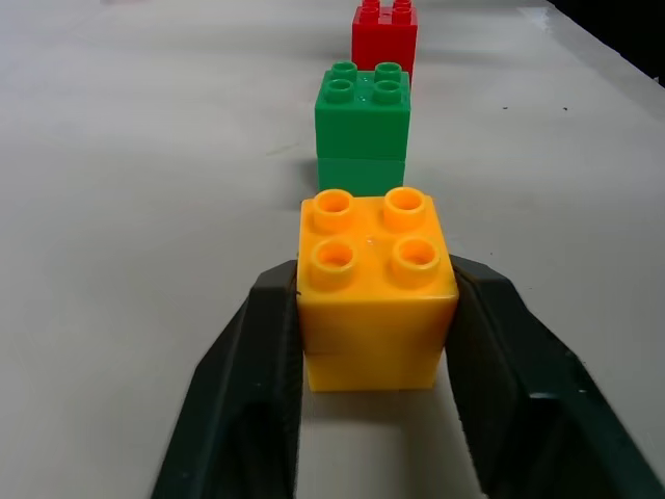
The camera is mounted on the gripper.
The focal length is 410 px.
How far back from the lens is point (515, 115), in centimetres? About 19.3 cm
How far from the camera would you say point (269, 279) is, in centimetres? About 8.2 cm
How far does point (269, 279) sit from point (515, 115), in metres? About 0.165 m
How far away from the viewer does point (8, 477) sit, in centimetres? About 8.3 cm
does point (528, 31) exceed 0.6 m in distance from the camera Nope
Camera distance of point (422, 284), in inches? About 3.1 in
